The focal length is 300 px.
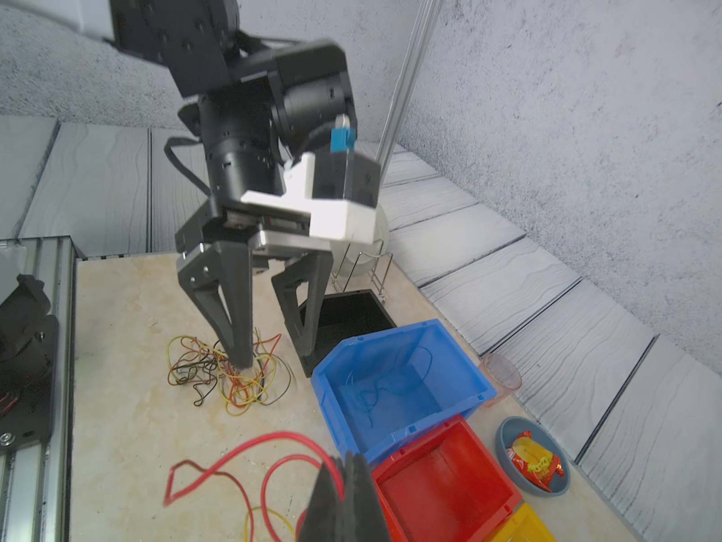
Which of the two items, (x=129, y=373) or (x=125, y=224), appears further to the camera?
(x=125, y=224)

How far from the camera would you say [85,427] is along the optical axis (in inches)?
14.18

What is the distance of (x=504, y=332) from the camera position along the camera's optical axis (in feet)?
2.118

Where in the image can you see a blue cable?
[381, 390]

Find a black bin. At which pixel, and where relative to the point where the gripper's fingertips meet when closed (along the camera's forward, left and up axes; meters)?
[348,313], offset (0.520, 0.022, -0.027)

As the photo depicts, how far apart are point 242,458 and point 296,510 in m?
0.095

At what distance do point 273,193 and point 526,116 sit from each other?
1.802ft

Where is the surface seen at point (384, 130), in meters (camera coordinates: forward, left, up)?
(0.812, -0.058, 0.335)

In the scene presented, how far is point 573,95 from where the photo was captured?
51.8cm

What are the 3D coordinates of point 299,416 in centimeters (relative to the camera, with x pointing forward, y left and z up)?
(45.5, 9.7, -21.1)

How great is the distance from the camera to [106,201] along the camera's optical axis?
1.853 ft

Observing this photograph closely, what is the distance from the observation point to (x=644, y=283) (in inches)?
18.63

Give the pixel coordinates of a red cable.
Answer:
(265, 436)

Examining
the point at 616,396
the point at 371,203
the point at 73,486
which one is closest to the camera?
the point at 371,203

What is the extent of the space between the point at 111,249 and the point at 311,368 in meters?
0.503

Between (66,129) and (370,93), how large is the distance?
592 mm

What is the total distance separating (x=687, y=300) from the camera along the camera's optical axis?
441 millimetres

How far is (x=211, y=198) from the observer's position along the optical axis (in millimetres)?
195

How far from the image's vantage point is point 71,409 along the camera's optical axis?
370 millimetres

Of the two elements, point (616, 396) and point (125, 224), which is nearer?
point (616, 396)
